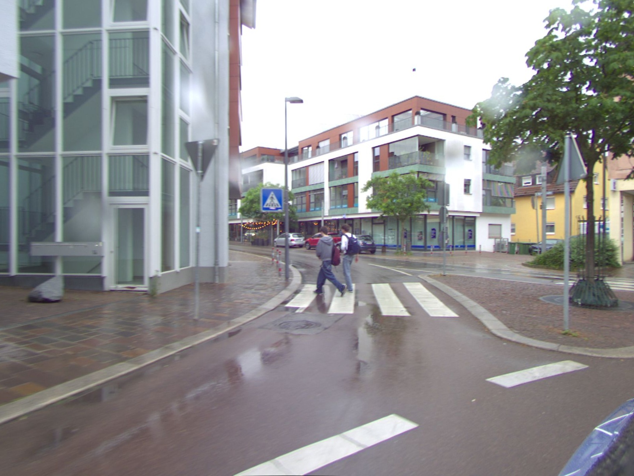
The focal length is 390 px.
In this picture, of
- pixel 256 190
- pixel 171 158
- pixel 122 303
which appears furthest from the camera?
pixel 256 190

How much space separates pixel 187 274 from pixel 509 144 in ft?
29.7

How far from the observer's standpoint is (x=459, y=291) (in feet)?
32.7

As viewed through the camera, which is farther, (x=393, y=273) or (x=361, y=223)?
(x=361, y=223)

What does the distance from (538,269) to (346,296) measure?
36.3 feet

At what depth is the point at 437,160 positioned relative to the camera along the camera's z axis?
33568 millimetres

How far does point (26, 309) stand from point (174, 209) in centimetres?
451

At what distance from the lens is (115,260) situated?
10702 millimetres

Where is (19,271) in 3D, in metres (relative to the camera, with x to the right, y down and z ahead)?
(-8.96, 0.99, 11.31)

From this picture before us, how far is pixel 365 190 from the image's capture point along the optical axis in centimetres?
3734

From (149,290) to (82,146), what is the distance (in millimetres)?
4686

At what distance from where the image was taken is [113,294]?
892 centimetres

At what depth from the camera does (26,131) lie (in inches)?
466

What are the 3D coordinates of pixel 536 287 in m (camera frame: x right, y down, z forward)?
(5.73, 1.25, 10.72)

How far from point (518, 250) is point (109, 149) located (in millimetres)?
38818

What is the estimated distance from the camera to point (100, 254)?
9244 mm

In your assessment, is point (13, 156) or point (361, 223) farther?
point (361, 223)

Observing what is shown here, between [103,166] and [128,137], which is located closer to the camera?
[103,166]

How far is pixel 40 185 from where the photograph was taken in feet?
39.3

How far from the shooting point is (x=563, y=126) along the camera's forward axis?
862 centimetres

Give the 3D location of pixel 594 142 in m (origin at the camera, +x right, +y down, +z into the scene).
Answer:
(5.92, -1.96, 8.80)

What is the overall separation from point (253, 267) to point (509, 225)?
104ft

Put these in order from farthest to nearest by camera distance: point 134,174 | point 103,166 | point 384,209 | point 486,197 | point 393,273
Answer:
point 486,197
point 384,209
point 393,273
point 134,174
point 103,166
